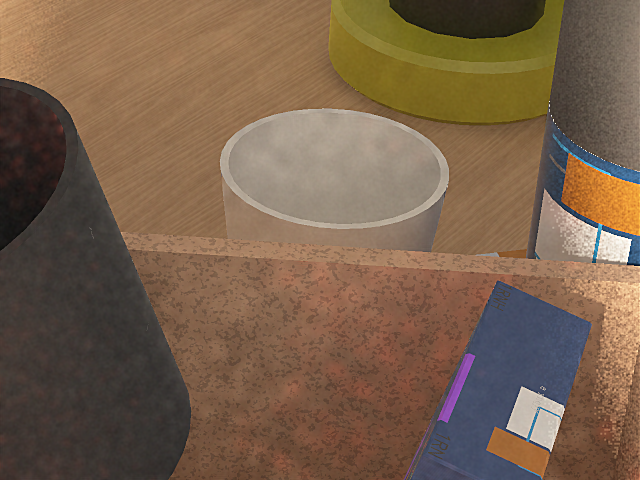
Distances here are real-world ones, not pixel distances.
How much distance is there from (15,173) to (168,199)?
30.8 centimetres

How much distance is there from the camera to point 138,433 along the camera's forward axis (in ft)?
1.498

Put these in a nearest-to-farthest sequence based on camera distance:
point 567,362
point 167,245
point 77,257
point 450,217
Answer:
point 77,257
point 567,362
point 167,245
point 450,217

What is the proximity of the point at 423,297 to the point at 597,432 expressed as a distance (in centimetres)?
7.9

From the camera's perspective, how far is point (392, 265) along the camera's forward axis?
1.762 ft

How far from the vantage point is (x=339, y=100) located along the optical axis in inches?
34.18

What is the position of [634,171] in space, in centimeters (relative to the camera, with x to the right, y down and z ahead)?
(9.7, -2.1, 53.5)

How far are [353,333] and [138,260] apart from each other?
0.072 meters

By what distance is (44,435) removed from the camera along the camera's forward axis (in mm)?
434

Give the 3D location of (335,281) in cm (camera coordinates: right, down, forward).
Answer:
(0.5, 1.3, 54.0)

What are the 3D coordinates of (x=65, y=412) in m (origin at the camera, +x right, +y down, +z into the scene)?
(-0.063, 0.043, 0.434)

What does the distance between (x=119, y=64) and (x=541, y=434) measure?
48.3 centimetres

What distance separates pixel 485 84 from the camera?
0.838m

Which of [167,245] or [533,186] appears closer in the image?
[167,245]

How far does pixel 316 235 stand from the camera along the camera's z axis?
579 mm

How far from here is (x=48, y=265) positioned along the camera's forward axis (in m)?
0.411

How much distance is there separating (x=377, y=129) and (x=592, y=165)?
11.8 centimetres

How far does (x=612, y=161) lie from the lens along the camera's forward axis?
1.762 feet

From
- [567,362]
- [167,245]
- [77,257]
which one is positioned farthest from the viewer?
[167,245]

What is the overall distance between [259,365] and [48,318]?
0.151m

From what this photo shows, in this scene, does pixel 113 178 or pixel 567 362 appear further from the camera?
pixel 113 178

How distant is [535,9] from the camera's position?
865 mm

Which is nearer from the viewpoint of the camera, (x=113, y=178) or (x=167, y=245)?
(x=167, y=245)
